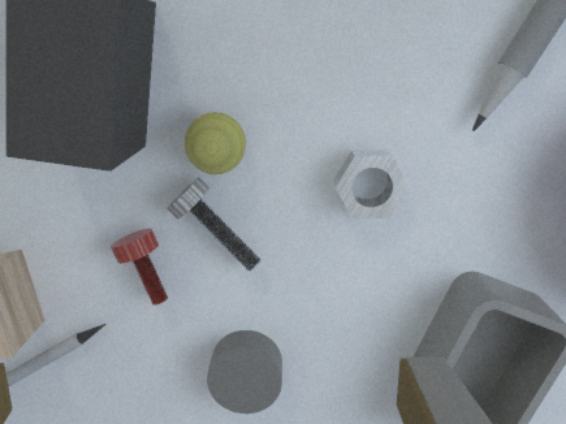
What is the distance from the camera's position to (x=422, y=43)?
1.001 feet

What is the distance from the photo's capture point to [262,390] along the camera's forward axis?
0.33m

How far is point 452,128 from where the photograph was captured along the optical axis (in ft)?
1.04

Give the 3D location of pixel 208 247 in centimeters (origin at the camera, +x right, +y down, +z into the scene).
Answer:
(-4.2, 2.0, 33.4)

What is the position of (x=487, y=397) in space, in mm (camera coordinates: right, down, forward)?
(119, 108, 353)

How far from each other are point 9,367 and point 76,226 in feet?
0.34

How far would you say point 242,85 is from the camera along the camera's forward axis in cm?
31.1

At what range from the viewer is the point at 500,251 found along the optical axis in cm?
33.3

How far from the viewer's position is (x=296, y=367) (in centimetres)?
35.3

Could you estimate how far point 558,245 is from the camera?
332 mm

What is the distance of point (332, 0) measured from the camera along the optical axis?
30.0 cm
